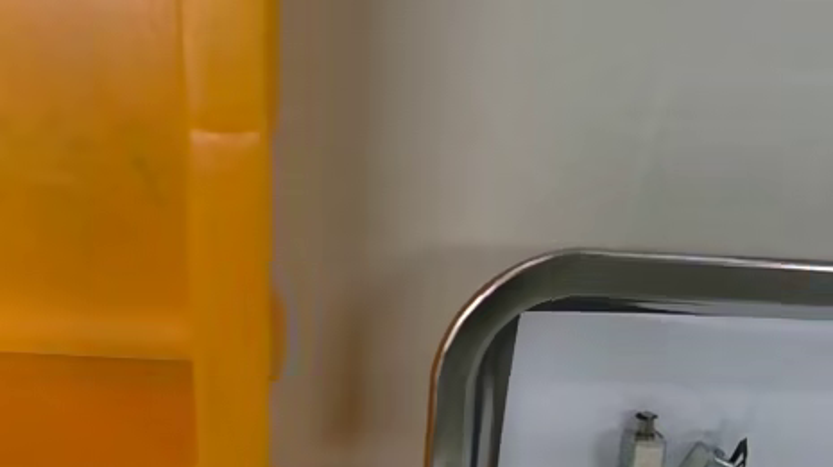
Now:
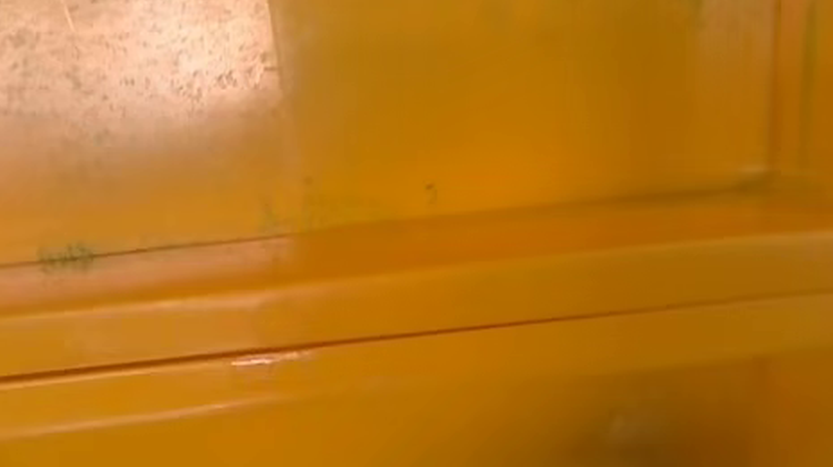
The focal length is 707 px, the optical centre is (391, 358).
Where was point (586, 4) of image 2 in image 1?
[28, 162]
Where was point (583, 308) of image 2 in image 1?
out of view
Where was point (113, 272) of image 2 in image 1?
out of view
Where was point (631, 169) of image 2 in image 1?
[87, 330]
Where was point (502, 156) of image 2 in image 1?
out of view
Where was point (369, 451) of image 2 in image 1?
out of view
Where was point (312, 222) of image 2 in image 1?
out of view
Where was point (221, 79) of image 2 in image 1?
out of view
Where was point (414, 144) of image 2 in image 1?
out of view
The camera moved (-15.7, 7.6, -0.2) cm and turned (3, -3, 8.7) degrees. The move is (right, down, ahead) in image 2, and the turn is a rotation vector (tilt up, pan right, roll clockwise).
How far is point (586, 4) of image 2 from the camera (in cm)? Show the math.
Same point in image 1: (28, 162)
Lens distortion: small
Without the rotation = (28, 162) rotated by (-3, 3, -8.7) degrees = (56, 258)
Disparity in x = 56 − 586 = -530 px
Pixels from centre = 56 − 391 = -335 px
Depth = (focal length × move right − pixels from centre × move ahead) ÷ disparity = (707 × (-15.7) − (-335) × (-0.2)) ÷ (-530) = (-11099.9 − 67) ÷ (-530) = -11166.9 ÷ (-530) = 21.1 cm
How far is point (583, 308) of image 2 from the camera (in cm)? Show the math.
Same point in image 1: out of view, so can't triangulate
Estimated depth ≈ 16.7 cm
